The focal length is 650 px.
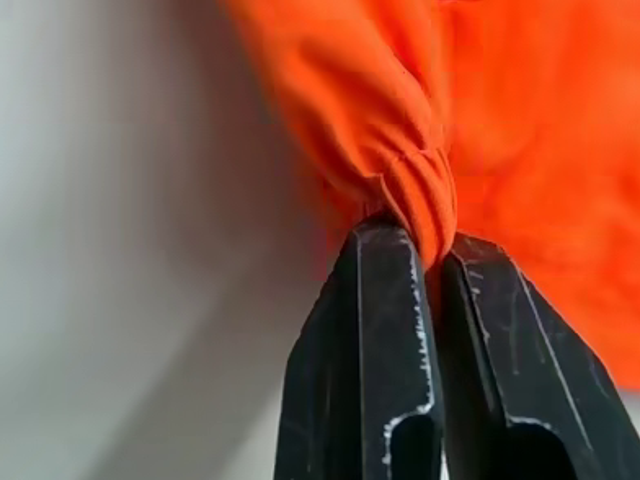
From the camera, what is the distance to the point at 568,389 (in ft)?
0.202

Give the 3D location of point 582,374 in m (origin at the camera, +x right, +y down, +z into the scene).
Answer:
(0.026, 0.013, 0.063)

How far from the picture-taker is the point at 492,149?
11.9 centimetres

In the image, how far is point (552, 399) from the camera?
0.199 ft

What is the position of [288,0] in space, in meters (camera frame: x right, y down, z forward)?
(-0.004, -0.033, 0.087)

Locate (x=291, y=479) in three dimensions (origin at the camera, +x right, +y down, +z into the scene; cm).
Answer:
(-0.2, 2.1, 5.8)

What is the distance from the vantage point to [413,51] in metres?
0.093

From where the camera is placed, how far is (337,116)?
86 millimetres

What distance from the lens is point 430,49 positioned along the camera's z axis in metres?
0.095

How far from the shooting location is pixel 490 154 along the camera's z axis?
0.391 ft

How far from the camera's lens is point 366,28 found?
0.089 metres

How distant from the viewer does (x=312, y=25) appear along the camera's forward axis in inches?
3.39

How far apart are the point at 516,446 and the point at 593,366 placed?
12 millimetres
